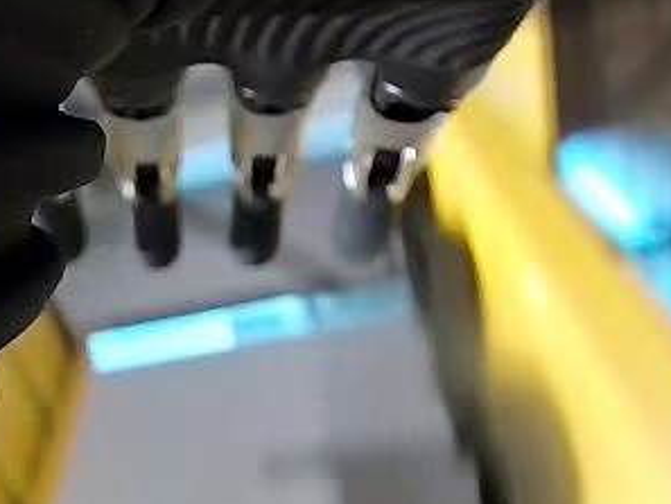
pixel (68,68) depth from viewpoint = 6.6 centimeters
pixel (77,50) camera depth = 6.6 centimeters
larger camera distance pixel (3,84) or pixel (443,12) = pixel (443,12)
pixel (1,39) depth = 5.7 centimeters
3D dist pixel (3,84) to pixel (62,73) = 0.7 centimeters
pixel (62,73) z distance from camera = 6.6 centimeters
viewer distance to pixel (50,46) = 6.3 centimeters
